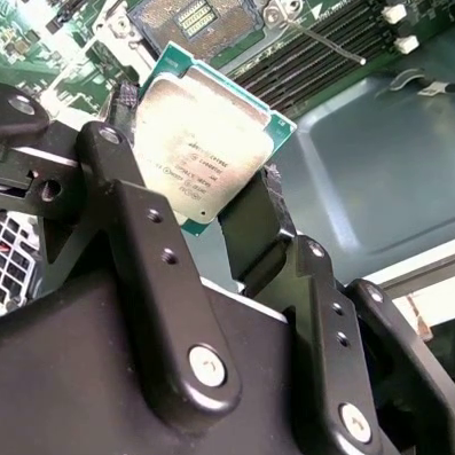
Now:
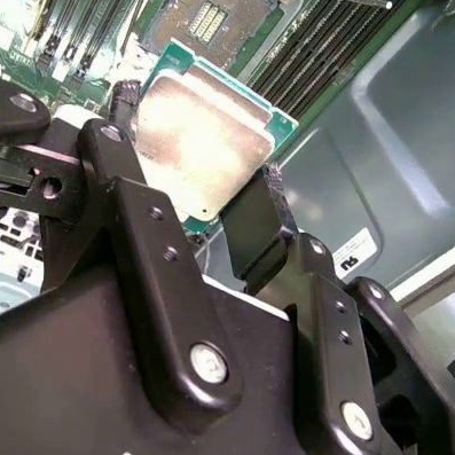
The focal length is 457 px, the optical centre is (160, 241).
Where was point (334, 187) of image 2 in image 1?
hidden
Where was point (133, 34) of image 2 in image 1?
[124, 2]
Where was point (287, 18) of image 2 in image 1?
[265, 42]
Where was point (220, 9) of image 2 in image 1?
[212, 10]
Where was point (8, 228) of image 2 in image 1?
out of view
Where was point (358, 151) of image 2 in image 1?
[291, 180]
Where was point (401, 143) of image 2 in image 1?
[330, 184]
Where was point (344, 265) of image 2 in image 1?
hidden
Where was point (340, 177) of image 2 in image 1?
hidden
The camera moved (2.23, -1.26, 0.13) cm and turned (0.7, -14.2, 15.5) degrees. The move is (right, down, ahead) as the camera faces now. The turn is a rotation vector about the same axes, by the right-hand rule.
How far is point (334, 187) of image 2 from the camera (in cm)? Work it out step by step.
In image 1: hidden, so can't triangulate
Estimated depth: about 24.5 cm
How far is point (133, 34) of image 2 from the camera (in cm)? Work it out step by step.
In image 1: (124, 2)
Lens distortion: small
Without the rotation = (124, 2) rotated by (-0.7, 14.2, -15.5) degrees = (175, 13)
Shift in x = 175 - 133 = 42 px
Pixels from centre = 175 - 160 = 15 px
Depth = (focal length * move right - pixels from centre * move ahead) / shift = (457 * 2.23 - 15 * 0.13) / 42 = (1019.11 - 1.95) / 42 = 1017.16 / 42 = 24.2 cm
